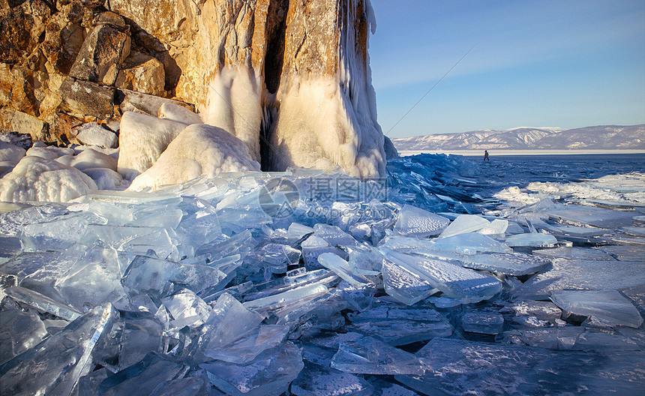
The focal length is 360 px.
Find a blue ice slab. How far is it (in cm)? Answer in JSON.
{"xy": [448, 276], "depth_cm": 406.8}
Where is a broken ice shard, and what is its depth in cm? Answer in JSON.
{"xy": [493, 261], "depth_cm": 451.5}
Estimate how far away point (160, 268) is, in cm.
352.2
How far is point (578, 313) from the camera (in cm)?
349.7
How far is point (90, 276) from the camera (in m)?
3.255
